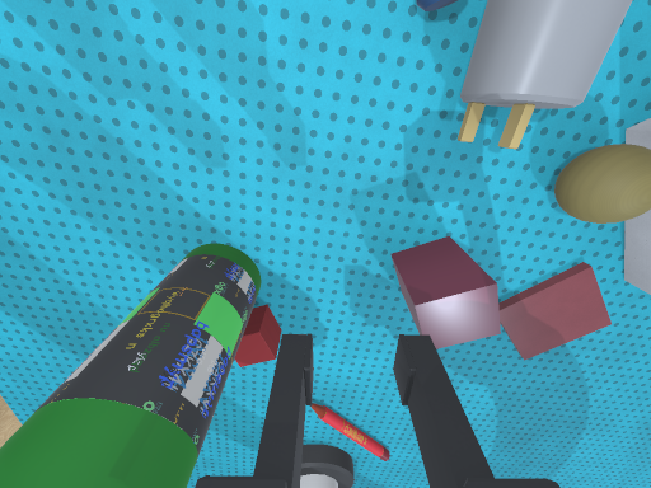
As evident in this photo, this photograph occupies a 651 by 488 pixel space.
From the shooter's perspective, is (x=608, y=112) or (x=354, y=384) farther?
(x=354, y=384)

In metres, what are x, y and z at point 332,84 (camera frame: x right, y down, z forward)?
(0.004, -0.080, 0.128)

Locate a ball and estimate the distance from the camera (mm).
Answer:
[607,184], 118 mm

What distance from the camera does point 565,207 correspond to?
138mm

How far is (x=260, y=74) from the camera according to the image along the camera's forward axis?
4.96 inches

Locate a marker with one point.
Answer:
[351,431]

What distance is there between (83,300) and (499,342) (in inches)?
13.04

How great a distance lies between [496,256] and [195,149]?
0.20 metres

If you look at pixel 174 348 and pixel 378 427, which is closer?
pixel 174 348

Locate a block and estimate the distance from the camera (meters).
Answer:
(448, 292), 0.126 meters

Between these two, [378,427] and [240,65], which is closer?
[240,65]

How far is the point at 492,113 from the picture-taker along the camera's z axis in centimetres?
13.4

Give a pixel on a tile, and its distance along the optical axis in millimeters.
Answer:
(555, 311), 189 millimeters

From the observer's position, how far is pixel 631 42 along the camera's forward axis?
4.74 inches

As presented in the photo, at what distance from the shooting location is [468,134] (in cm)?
12.5

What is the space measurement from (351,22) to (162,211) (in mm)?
147

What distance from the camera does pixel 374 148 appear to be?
0.466 feet

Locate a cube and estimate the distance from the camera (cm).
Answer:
[260, 338], 17.1 cm

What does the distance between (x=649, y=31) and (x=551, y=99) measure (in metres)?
0.09

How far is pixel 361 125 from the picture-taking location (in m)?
0.14

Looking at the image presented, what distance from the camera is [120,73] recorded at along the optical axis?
126mm

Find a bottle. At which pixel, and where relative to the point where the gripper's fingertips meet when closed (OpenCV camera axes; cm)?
(143,385), offset (-7.2, 0.5, -1.5)

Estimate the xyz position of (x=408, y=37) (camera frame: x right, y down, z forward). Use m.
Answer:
(0.039, -0.097, 0.119)
